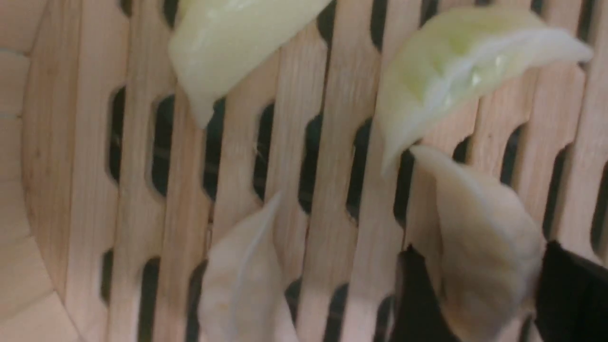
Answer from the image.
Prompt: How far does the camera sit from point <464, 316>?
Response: Roughly 4.6 inches.

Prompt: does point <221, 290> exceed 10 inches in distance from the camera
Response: No.

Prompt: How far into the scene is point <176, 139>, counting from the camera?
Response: Roughly 4.9 inches.

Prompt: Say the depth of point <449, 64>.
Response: Roughly 4.1 inches.

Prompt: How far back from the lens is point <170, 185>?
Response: Roughly 5.0 inches.

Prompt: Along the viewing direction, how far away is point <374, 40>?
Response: Roughly 4.7 inches.

